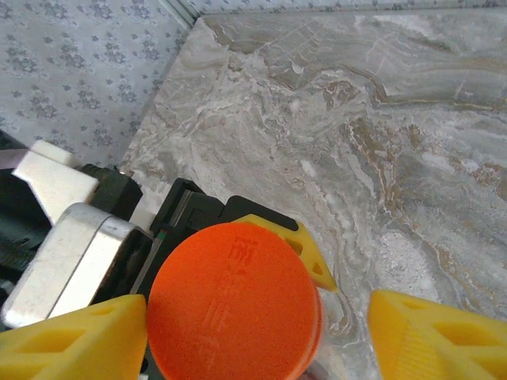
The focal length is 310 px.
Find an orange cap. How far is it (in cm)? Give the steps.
Position in the image: (234, 313)
Edge pixels: (149, 301), (319, 301)
Apparent size = 319 - 149 = 170 px
Physical size ~ 4.9 cm
Distance = focal length * physical size / apparent size = 310 * 4.9 / 170 = 8.9 cm
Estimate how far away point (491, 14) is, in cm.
37.0
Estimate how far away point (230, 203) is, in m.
0.162
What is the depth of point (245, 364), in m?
0.080
